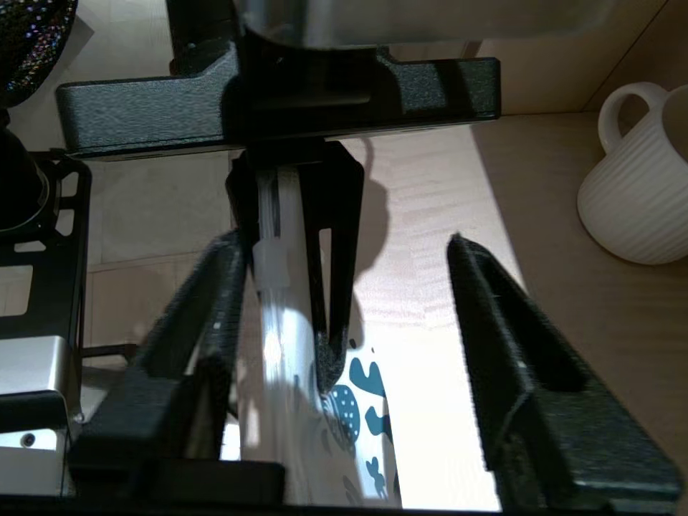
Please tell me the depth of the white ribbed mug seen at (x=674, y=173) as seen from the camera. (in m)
Roughly 0.290 m
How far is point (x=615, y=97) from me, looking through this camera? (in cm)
Roughly 35.8 cm
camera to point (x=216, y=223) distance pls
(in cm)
Roughly 122.5 cm
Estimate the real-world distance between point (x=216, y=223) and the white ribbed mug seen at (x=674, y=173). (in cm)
Roughly 108.4 cm
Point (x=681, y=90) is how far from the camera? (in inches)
Roughly 12.4 in
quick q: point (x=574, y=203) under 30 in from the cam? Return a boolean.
True
